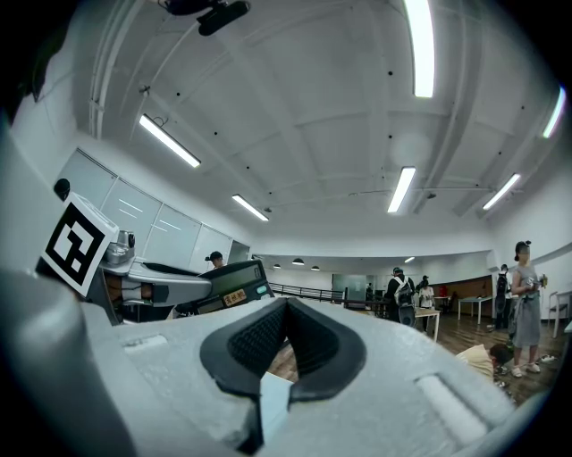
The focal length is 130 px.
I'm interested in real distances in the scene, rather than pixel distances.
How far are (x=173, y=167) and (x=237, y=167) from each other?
5.028ft

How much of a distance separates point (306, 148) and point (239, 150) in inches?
55.44

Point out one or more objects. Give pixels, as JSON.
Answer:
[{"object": "calculator", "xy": [235, 288]}]

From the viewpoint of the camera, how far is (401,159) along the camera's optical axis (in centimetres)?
195.9

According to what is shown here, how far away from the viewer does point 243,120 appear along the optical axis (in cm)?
191.8

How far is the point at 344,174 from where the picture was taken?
2769 mm

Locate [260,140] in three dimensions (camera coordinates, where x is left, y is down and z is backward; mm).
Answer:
(527, -1759, -2310)

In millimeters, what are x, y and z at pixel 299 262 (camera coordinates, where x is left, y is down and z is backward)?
(-517, 1366, -5604)

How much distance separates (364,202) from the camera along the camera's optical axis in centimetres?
343.7

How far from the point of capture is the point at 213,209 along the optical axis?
3.455 meters

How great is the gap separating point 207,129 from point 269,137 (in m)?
1.254

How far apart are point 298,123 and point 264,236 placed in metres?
3.732

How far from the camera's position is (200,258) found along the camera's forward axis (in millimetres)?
3035

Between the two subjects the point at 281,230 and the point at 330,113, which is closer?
the point at 330,113

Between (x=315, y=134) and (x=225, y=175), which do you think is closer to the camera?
(x=315, y=134)

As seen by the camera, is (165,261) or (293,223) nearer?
(165,261)

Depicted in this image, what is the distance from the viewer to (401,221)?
317.7cm

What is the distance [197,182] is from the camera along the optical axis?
300.9 centimetres
